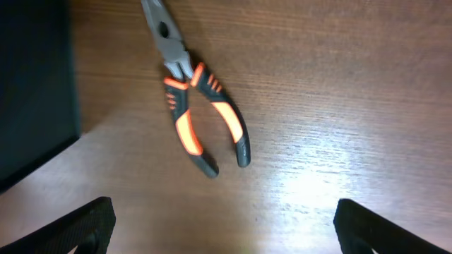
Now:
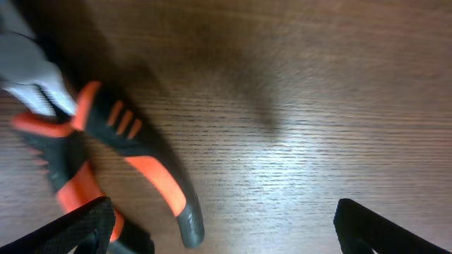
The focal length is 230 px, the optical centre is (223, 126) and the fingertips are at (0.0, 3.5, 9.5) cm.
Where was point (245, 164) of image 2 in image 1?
[279, 118]
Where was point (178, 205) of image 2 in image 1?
[237, 134]
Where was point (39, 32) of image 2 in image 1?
[182, 37]
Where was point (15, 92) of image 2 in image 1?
[168, 66]
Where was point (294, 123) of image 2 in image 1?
[311, 92]
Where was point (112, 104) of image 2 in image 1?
[209, 75]
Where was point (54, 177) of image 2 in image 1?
[175, 112]
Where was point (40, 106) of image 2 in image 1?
[177, 73]
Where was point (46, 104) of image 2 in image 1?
[180, 72]
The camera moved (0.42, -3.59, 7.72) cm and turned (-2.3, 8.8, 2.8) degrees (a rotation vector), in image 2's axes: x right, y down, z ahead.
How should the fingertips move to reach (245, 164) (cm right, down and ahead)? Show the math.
In image 1: (279, 118)
Lens distortion: small
Corrected for the turn = (279, 118) rotated by (2.3, -8.8, -2.8) degrees = (242, 107)
Shift in y = 107 − 164 = -57 px
Pixels from centre = 107 − 126 = -19 px
Depth = (focal length × move down − pixels from centre × move ahead) / shift = (230 × (-3.59) − (-19) × 7.72) / (-57) = (-825.7 − (-146.68)) / (-57) = -679.02 / (-57) = 11.9 cm
Right of the camera = (x − centre x) × depth / focal length = (245 − 223) × 11.9 / 230 = 1.1 cm
Down from the camera = (y − centre y) × depth / focal length = (164 − 126) × 11.9 / 230 = 2.0 cm
From the fingertips = (right, down, depth) − fingertips = (1.1, 2.0, 11.9) − (0.0, 3.5, 9.5) = (1.1, -1.5, 2.4) cm
Between the fingers? no
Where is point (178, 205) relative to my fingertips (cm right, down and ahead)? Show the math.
In image 1: (237, 134)
Lens distortion: small
Corrected for the turn = (237, 134) rotated by (2.3, -8.8, -2.8) degrees = (202, 125)
Shift in y = 125 − 205 = -80 px
Pixels from centre = 125 − 126 = -1 px
Depth = (focal length × move down − pixels from centre × move ahead) / shift = (230 × (-3.59) − (-1) × 7.72) / (-80) = (-825.7 − (-7.72)) / (-80) = -817.98 / (-80) = 10.2 cm
Right of the camera = (x − centre x) × depth / focal length = (178 − 223) × 10.2 / 230 = -2.0 cm
Down from the camera = (y − centre y) × depth / focal length = (205 − 126) × 10.2 / 230 = 3.5 cm
From the fingertips = (right, down, depth) − fingertips = (-2.0, 3.5, 10.2) − (0.0, 3.5, 9.5) = (-2.0, 0.0, 0.7) cm
Between the fingers? maybe
